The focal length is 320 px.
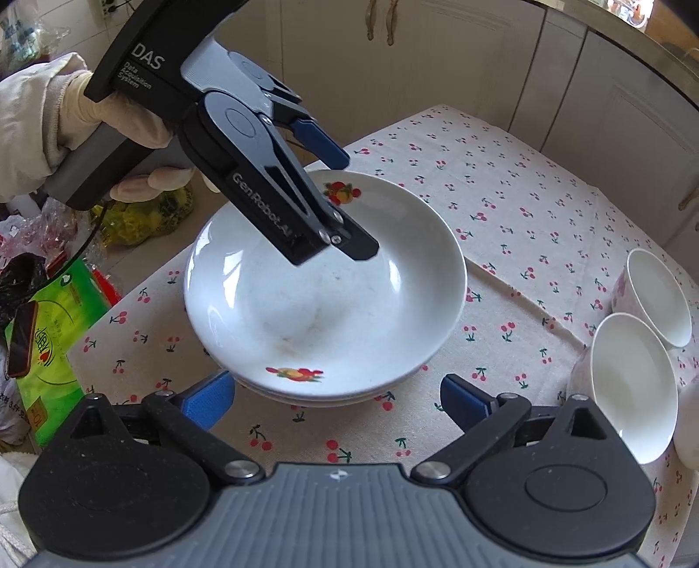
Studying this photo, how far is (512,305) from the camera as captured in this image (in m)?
0.237

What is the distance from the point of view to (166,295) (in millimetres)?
236

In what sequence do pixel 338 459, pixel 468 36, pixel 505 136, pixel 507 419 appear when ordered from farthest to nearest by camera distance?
pixel 468 36 > pixel 505 136 > pixel 338 459 > pixel 507 419

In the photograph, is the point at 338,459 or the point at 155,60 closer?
the point at 155,60

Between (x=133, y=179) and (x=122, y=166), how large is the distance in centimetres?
1.1

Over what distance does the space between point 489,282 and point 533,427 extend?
0.191 metres

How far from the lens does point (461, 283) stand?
0.536 ft

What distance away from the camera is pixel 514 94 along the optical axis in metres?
0.516

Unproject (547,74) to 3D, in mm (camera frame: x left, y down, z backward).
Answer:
(-418, -450, -431)

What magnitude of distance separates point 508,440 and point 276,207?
0.115 m

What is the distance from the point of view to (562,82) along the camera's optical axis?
0.420m

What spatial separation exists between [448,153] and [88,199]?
0.370 metres

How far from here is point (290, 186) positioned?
131 mm

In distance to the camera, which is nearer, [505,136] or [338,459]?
[338,459]

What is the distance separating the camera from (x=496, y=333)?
22.5 centimetres

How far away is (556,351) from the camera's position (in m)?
0.215

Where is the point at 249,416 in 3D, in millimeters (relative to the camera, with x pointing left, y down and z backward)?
(55, 73, -189)

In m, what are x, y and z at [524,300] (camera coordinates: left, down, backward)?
(-0.152, 0.001, -0.235)

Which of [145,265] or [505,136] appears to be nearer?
[505,136]

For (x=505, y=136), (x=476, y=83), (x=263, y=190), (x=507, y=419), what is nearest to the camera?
(x=507, y=419)

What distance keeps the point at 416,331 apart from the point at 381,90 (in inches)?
32.12

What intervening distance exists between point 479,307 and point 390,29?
0.731 metres

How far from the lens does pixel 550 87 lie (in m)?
0.447
